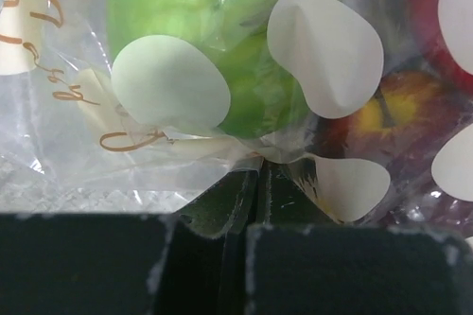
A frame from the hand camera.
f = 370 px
### how far left-right is the bag @ (x=33, y=126) relative to the hand
Use meters.
0.109 metres left, approximately.

### How far ahead of your fingertips is the bag @ (x=33, y=126), counting only the way the gripper faces, in meters?
0.020 metres forward.

